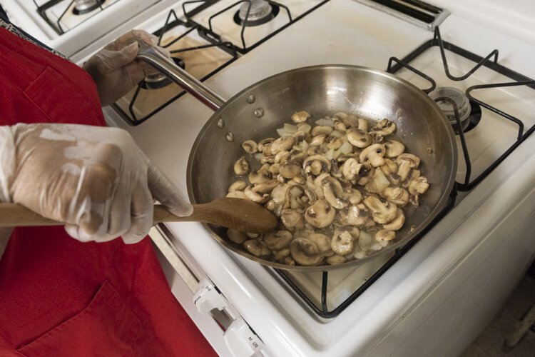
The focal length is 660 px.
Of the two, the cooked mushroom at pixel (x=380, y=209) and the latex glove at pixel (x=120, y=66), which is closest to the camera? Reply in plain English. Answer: I'd say the cooked mushroom.
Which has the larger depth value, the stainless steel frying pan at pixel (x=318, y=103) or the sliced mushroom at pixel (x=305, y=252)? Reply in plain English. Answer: Looks like the stainless steel frying pan.
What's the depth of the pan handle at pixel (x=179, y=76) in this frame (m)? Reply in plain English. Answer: I'd say 0.804 metres.
